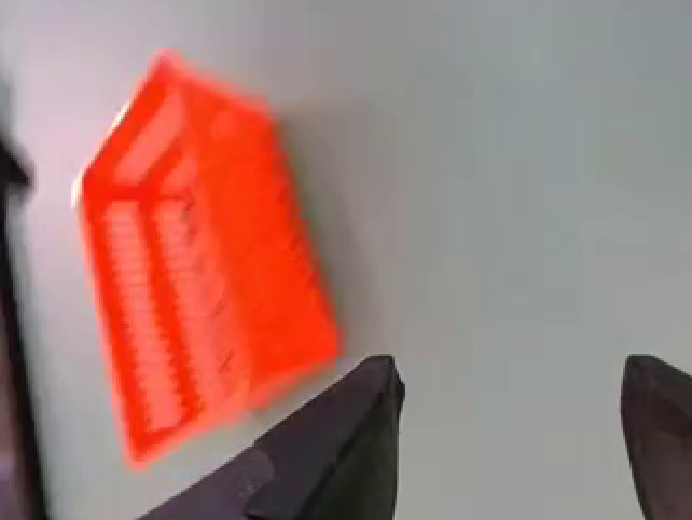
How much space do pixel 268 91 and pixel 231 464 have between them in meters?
0.29

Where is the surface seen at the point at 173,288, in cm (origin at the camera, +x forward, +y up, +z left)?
(37.9, -1.5, 8.8)

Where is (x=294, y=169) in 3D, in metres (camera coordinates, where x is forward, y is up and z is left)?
(0.326, 0.041, 0.022)

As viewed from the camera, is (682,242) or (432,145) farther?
(432,145)

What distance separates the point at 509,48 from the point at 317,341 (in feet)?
0.45

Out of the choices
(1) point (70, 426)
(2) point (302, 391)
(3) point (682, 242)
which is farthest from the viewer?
(1) point (70, 426)

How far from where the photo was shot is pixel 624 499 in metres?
0.20

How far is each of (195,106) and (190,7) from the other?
4.77 inches

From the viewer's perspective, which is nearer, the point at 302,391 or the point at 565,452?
the point at 565,452

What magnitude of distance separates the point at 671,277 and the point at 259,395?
0.501ft

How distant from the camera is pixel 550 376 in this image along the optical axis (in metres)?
0.22

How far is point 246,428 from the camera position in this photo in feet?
1.18

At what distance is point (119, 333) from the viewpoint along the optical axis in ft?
1.17

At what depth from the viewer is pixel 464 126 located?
0.815 ft

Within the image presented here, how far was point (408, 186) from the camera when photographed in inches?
10.64

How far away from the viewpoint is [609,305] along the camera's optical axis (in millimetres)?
205

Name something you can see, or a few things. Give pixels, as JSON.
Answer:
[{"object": "orange tray", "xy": [199, 264]}]

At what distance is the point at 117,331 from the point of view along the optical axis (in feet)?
1.17
